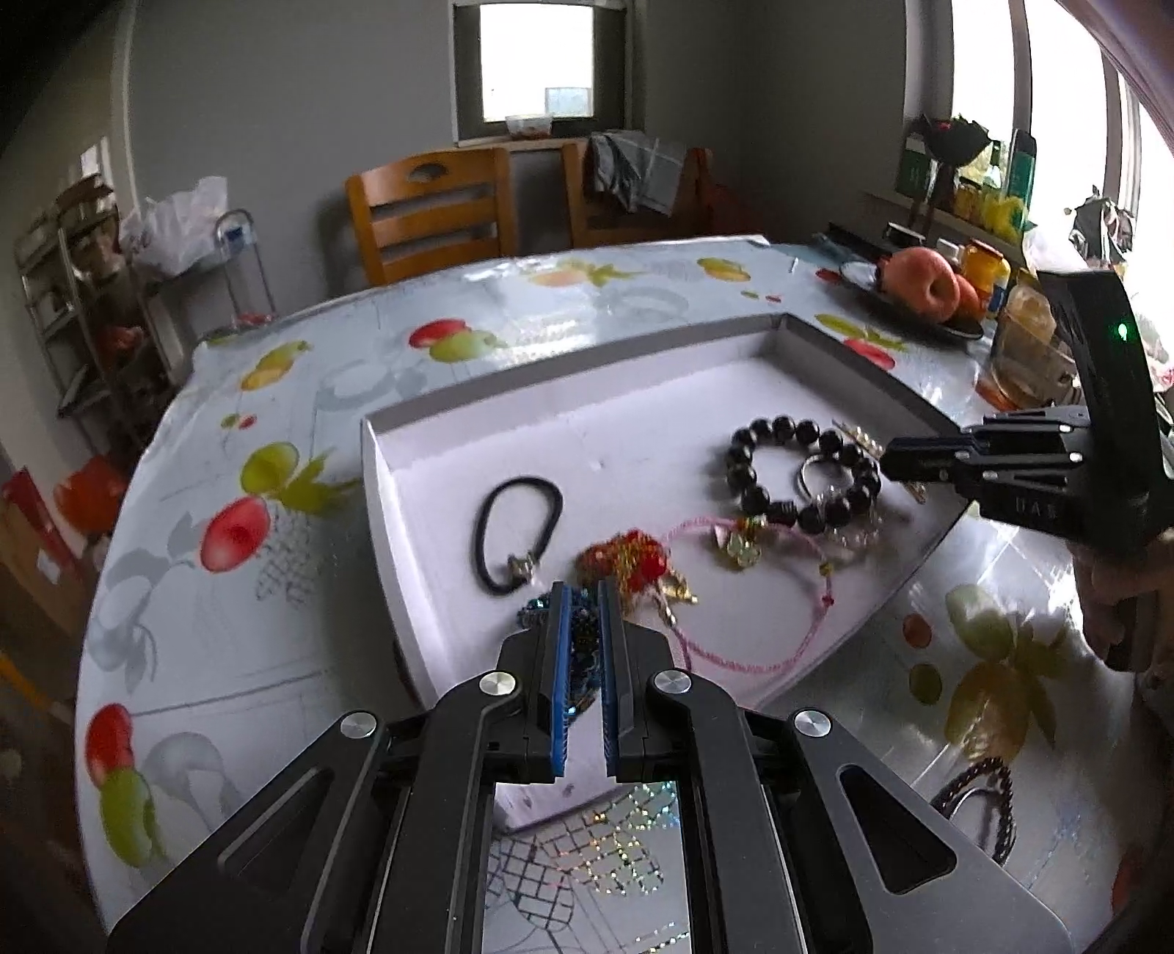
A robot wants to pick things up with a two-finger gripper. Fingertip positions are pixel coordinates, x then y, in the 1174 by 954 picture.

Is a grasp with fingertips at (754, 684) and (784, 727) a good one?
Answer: No

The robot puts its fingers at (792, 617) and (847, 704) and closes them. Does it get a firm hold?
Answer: Yes

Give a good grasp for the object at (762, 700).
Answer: [[823, 625], [856, 658]]

